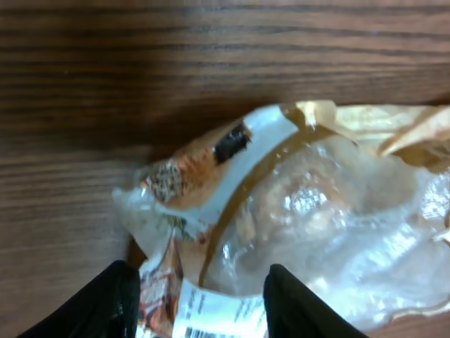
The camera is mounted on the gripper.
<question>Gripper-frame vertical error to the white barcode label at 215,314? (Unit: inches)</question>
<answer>1.2 in down</answer>
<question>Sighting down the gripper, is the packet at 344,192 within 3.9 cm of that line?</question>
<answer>No</answer>
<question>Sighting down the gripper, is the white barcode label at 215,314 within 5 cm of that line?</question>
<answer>Yes</answer>
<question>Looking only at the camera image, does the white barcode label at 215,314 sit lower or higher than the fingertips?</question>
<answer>Lower</answer>
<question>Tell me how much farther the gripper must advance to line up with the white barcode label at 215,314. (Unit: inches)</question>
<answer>0.4 in</answer>
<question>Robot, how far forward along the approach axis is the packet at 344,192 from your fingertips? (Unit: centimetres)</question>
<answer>2.7 cm</answer>
